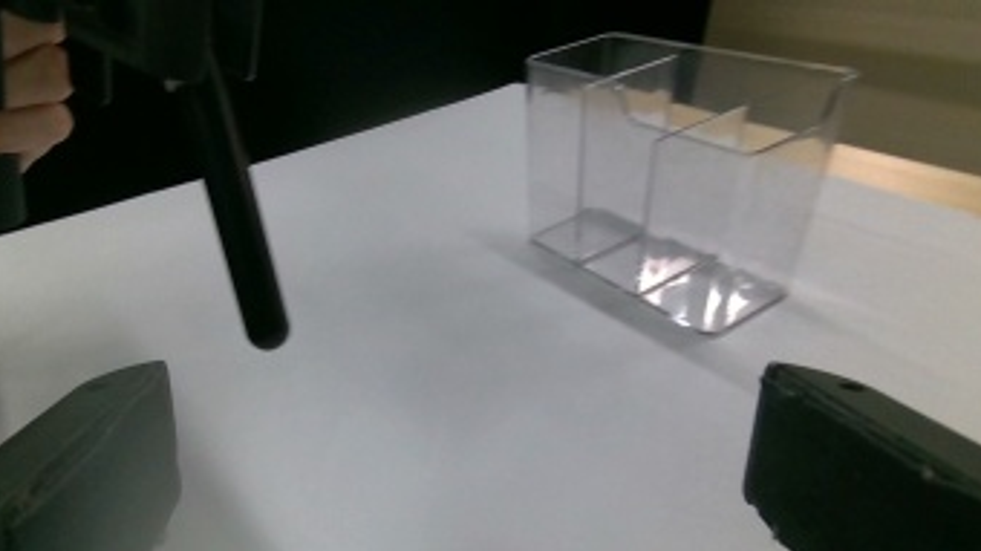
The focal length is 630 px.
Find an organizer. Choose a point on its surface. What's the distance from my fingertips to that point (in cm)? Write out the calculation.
Where the fingertips would meet: pixel (455, 382), depth ≈ 11.2 cm
Organizer: pixel (691, 174), depth ≈ 24.7 cm
Ahead = object depth - fingertip depth = 24.7 - 11.2 = 13.5 cm
Right of the fingertips ≈ 10.4 cm
Down from the fingertips ≈ -7.4 cm
Straight-line distance = √(ahead² + right² + down²) = √(13.5² + 10.4² + (-7.4)²) = 18.6 cm
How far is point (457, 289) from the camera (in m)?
0.332
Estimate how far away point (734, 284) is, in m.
0.263
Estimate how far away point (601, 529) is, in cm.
20.7
